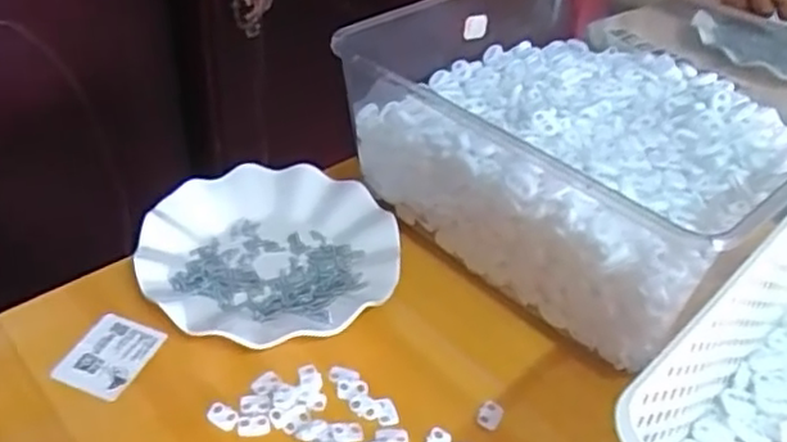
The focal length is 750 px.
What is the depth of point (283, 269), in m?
0.54
